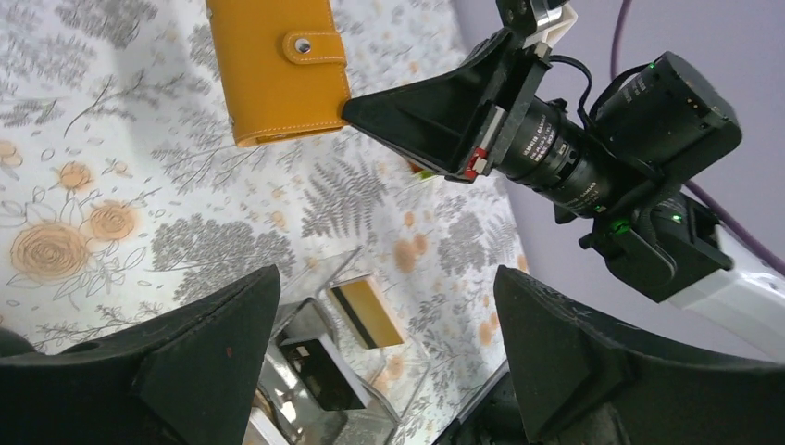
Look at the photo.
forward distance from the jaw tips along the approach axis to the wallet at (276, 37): 16.7 centimeters
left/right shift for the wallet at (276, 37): 7.2 centimeters left
